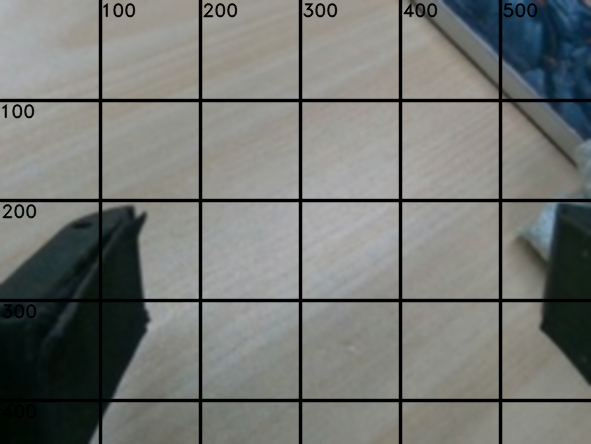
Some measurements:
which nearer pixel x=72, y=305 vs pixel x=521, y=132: pixel x=72, y=305
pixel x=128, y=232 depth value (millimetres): 84
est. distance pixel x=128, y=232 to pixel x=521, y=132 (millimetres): 125
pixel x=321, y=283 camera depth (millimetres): 134
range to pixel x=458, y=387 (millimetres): 127
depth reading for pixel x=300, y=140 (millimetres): 152
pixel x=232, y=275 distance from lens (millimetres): 132
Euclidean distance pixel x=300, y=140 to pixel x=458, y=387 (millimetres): 74
